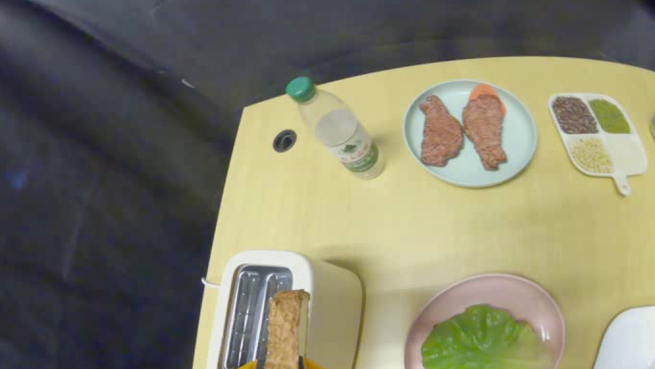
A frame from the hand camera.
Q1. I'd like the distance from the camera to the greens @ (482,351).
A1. 0.295 meters

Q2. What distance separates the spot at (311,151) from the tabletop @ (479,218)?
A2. 0.331 meters

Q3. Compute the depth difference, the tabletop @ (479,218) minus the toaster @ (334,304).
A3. 0.079 meters

